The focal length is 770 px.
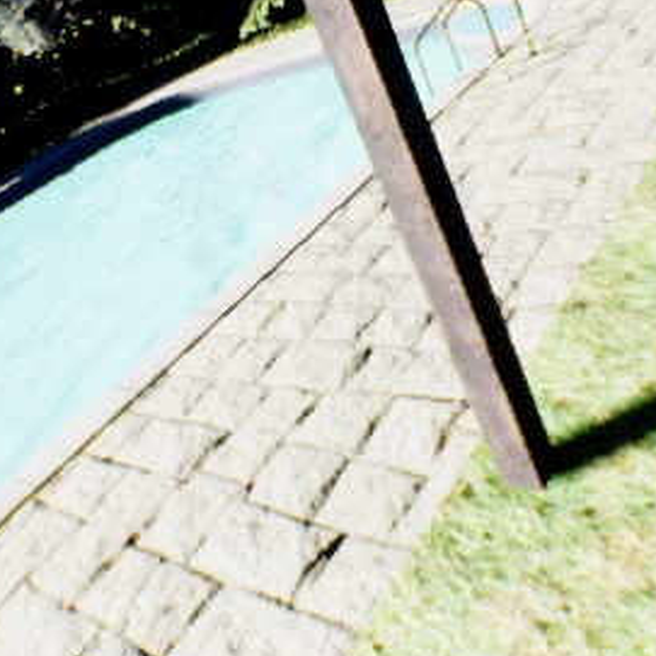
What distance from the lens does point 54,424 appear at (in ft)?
34.4

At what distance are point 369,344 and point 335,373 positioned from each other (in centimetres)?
27

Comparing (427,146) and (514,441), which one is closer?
(427,146)

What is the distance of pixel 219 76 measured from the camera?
51.1ft

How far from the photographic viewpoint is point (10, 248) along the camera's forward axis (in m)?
14.5

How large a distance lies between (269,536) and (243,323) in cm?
205

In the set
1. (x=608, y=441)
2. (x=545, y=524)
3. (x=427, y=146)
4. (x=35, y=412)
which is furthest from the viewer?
(x=35, y=412)

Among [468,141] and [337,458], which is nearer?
[337,458]

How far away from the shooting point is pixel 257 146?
16120 millimetres

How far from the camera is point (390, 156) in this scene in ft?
8.12

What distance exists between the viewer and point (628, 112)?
572 centimetres

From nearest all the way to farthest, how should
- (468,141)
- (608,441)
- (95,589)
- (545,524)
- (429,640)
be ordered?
(429,640)
(545,524)
(608,441)
(95,589)
(468,141)

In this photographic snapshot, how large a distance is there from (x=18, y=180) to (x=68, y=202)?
47.6 inches

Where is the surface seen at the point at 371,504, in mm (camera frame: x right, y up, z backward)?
(159, -688, -3363)

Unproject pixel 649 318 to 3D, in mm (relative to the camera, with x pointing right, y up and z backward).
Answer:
(1433, 81, -3688)

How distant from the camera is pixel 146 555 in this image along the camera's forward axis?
363cm

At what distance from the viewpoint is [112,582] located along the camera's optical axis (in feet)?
11.7

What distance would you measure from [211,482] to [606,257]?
2.35 m

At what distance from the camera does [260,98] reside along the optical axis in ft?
49.9

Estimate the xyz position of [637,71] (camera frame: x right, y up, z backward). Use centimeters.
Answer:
(252, 214, -634)

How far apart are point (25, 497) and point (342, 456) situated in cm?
191

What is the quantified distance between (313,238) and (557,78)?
2864mm

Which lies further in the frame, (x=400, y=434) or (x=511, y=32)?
(x=511, y=32)
